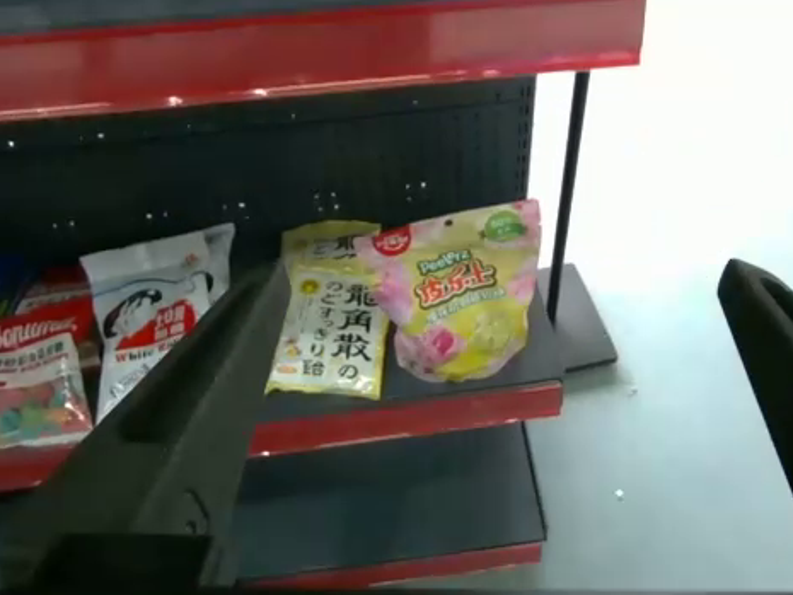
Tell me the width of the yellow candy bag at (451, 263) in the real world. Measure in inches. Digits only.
5.9
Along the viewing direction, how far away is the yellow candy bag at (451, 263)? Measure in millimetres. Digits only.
533
